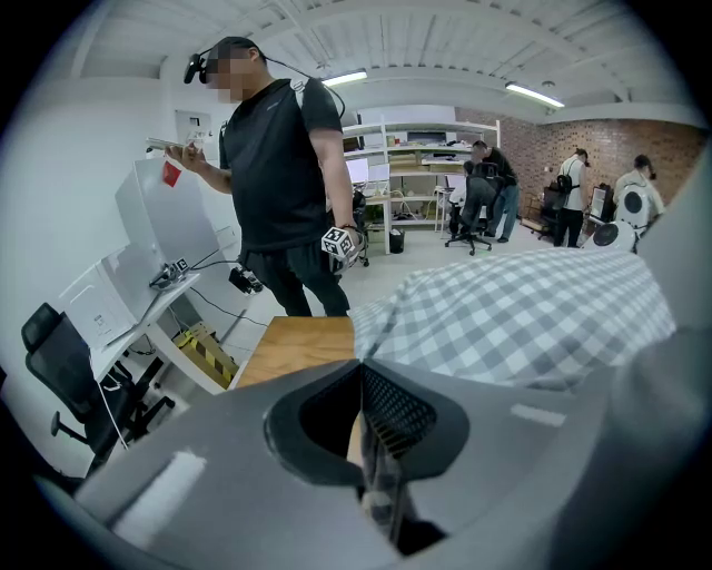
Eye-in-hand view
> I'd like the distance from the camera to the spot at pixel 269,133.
0.426 m
